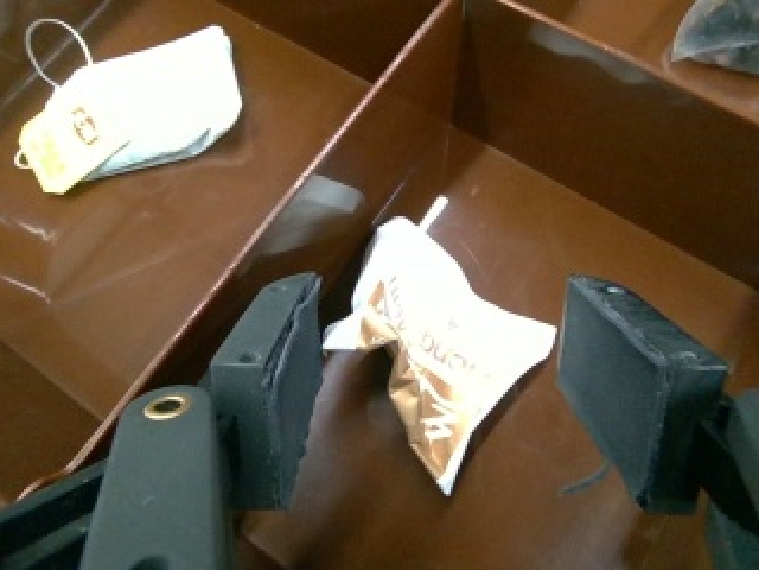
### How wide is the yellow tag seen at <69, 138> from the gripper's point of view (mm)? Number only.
24

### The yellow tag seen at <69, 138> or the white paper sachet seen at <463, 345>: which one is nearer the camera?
white paper sachet

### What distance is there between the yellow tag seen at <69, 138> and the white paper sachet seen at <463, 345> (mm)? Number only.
128

